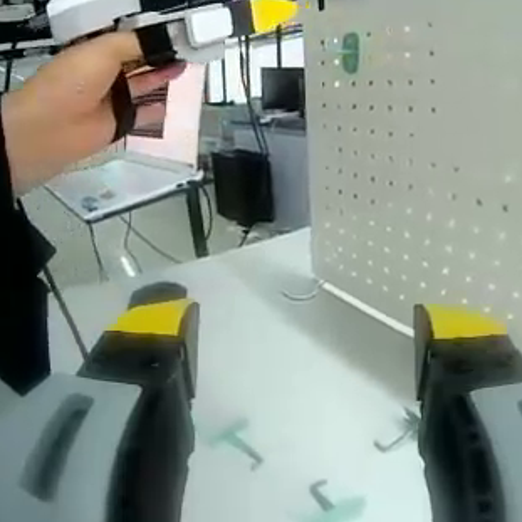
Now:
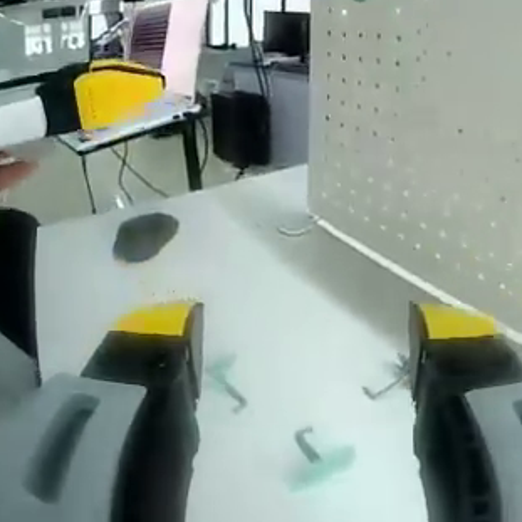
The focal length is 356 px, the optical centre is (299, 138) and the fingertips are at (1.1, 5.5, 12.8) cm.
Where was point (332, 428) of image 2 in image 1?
[344, 480]
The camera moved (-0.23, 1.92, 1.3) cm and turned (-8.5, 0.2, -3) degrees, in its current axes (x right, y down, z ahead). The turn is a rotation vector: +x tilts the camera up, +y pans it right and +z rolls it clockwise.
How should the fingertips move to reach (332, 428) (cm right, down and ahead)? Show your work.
Match in image 1: (344, 480)
Lens distortion: too large to triangulate
Depth by eye: about 19.1 cm
Right of the camera: about 2.3 cm
Down from the camera: about 20.9 cm
From the fingertips = (right, down, depth) - fingertips = (2.3, 20.9, 19.1) - (1.1, 5.5, 12.8) = (1.2, 15.4, 6.3) cm
Between the fingers? no
